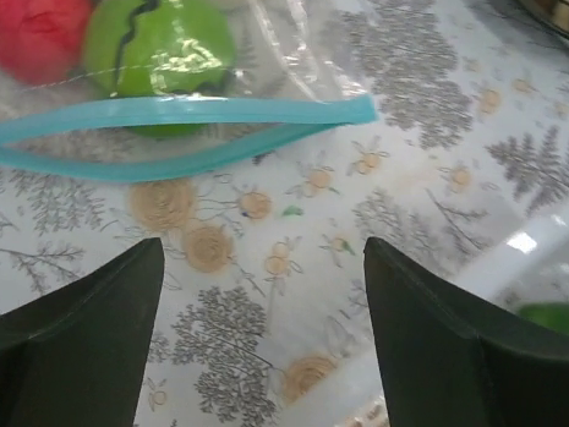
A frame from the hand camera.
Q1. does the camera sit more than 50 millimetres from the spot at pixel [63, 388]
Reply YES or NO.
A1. YES

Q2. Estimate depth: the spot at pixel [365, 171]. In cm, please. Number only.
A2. 31.0

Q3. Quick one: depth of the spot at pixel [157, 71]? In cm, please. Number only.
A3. 23.8

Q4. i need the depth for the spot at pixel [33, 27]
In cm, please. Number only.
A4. 24.0

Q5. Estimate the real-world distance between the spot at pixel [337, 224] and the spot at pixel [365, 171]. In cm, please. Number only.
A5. 3.9

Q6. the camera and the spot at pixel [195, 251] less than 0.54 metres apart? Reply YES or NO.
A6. YES

